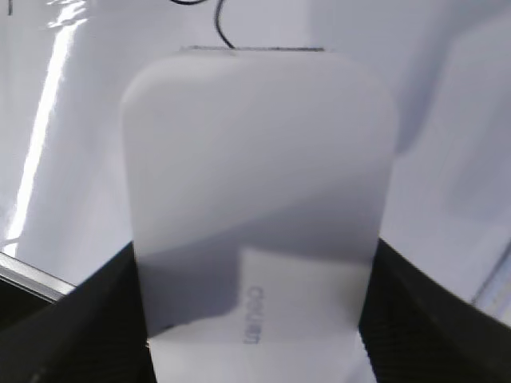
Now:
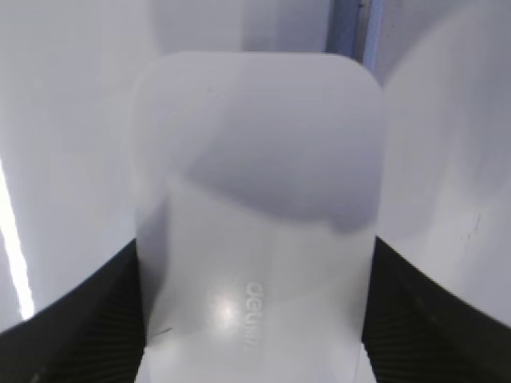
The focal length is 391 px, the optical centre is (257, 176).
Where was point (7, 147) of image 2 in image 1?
[388, 19]
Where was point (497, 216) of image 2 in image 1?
out of view
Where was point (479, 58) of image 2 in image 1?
out of view
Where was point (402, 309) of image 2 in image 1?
on the gripper
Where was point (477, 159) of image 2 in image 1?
out of view
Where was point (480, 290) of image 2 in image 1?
out of view
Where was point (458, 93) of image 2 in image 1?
out of view
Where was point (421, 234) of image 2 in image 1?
out of view
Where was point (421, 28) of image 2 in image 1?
out of view
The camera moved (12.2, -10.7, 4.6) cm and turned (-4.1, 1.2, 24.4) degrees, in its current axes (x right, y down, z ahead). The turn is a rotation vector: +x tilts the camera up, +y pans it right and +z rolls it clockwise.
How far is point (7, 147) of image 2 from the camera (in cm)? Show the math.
Match in image 1: (388, 19)
Lens distortion: small
Corrected for the turn = (388, 19) rotated by (4.1, -1.2, -24.4) degrees = (299, -53)
Disparity in x = 299 - 7 = 292 px
Pixels from centre = 299 - 257 = 42 px
Depth = (focal length × move right - pixels from centre × move ahead) / disparity = (391 × 12.2 - 42 × 4.6) / 292 = (4770.2 - 193.2) / 292 = 4577 / 292 = 15.7 cm
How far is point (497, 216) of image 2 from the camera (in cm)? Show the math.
Match in image 1: out of view, so can't triangulate
Depth by eye ≈ 18.2 cm
